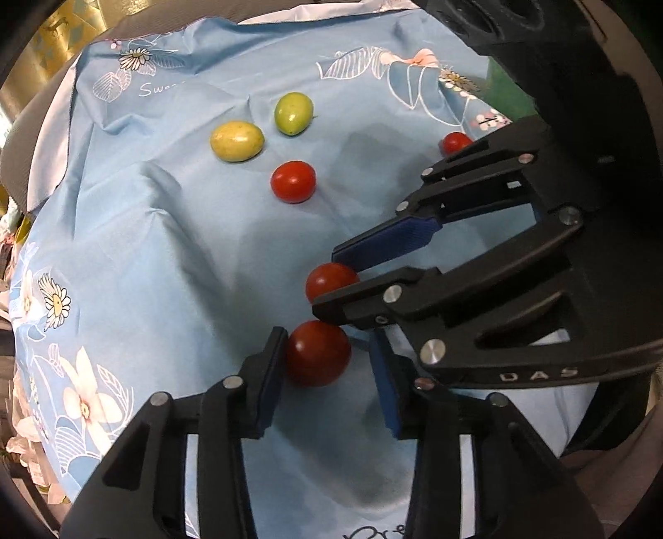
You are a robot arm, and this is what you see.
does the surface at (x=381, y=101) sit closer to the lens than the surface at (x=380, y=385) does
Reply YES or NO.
NO
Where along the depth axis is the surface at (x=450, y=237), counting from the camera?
0.153 meters
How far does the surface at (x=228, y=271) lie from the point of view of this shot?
0.149 meters
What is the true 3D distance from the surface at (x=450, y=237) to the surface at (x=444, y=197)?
0.060 meters
